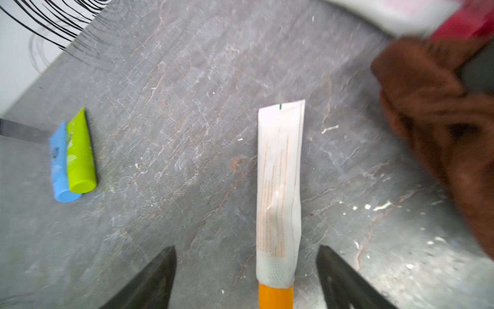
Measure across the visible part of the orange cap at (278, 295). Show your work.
Physical size ≈ 2.7 cm
Endpoints: (258, 295), (293, 295)
Size in the image = 293 - 258 = 35 px
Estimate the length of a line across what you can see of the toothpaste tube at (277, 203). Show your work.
Physical size ≈ 3.7 cm
Endpoints: (256, 203), (300, 205)
Size in the image = √((300 - 256)² + (205 - 203)²) = 44 px
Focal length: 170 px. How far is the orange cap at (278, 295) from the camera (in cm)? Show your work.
Distance = focal length · physical size / size in the image = 170 · 2.7 / 35 = 13.1 cm
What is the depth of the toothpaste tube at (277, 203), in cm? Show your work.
Distance = focal length · physical size / size in the image = 170 · 3.7 / 44 = 14.3 cm
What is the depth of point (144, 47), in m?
0.29
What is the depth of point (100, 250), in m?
0.23
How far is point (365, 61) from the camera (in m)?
0.17
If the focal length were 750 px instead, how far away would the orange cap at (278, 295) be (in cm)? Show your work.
Distance = focal length · physical size / size in the image = 750 · 2.7 / 35 = 57.9 cm
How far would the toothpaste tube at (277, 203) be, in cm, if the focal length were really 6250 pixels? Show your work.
Distance = focal length · physical size / size in the image = 6250 · 3.7 / 44 = 525.6 cm
